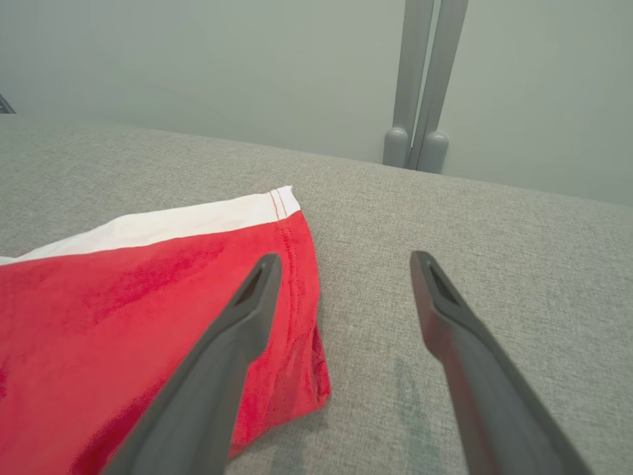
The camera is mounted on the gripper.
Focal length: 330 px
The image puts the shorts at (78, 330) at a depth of 17.5cm.
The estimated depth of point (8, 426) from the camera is 14.2cm.
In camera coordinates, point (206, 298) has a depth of 18.6cm.
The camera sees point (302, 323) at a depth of 16.9cm.
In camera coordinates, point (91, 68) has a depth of 65.1cm.
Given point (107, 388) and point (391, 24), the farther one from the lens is point (391, 24).
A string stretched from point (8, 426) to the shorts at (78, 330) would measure 4.9cm.
